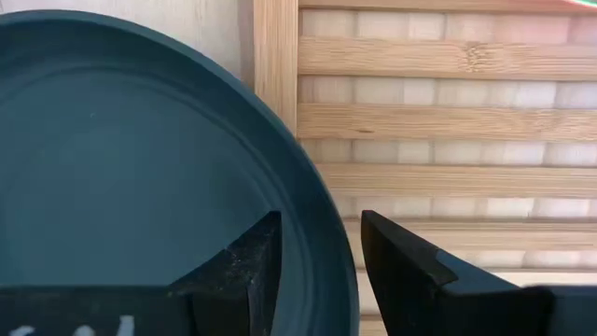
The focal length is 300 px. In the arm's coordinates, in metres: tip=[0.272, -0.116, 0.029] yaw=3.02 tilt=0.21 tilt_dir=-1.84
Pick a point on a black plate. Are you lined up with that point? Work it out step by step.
Black plate: pixel (140, 177)
Where the gripper would land: (323, 212)
Error right in the picture ≈ -0.079 m
Error up in the picture ≈ 0.012 m
Picture right, in the arm's axes = (cos(yaw), sin(yaw)) = (cos(3.02), sin(3.02)) = (-0.993, 0.121)
Picture up, in the arm's axes = (-sin(yaw), cos(yaw)) = (-0.121, -0.993)
Move = error right · picture right + error up · picture up = -0.079 · (-0.993, 0.121) + 0.012 · (-0.121, -0.993) = (0.077, -0.021) m
New position = tip + move = (0.272, -0.116) + (0.077, -0.021) = (0.349, -0.137) m
Length of the move = √(0.077² + (-0.021)²) = 0.080 m
Lined up (within 0.02 m)? 0.080 ≥ 0.02, so no
